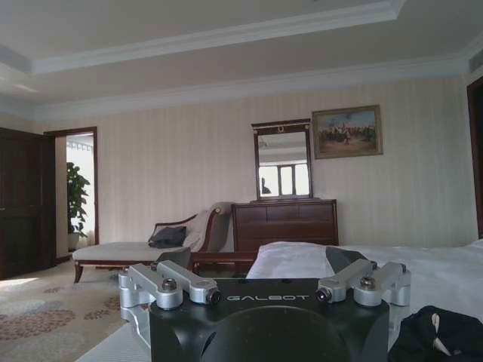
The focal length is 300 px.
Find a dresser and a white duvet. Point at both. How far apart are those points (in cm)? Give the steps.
Dresser: at (307, 220), depth ≈ 325.5 cm
White duvet: at (447, 282), depth ≈ 94.1 cm
Difference across the image ≈ 9.8 cm
Depth difference = 325.5 - 94.1 = 231.4 cm
Distance = √(difference across the image² + depth difference²) = √(9.8² + 231.4²) = 231.6 cm
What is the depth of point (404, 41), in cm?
309.7
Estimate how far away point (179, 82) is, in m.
3.89
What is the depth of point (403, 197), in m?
3.50
